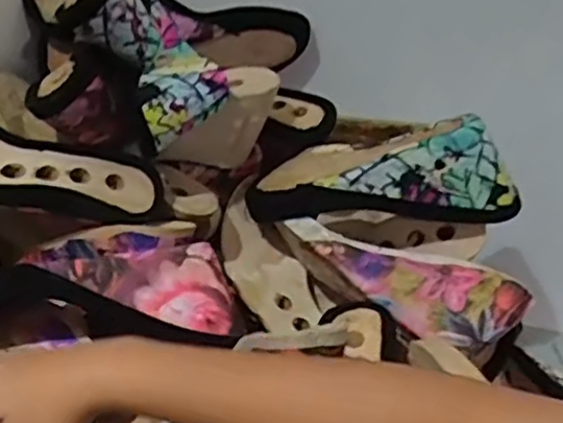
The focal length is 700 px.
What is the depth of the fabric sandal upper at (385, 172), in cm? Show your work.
Edge pixels: (246, 195), (519, 195)
True span: about 23.9 cm
Apparent span = 519 - 246 = 273 px
Depth = focal length * true span / apparent span = 700 * 23.9 / 273 = 61.3 cm
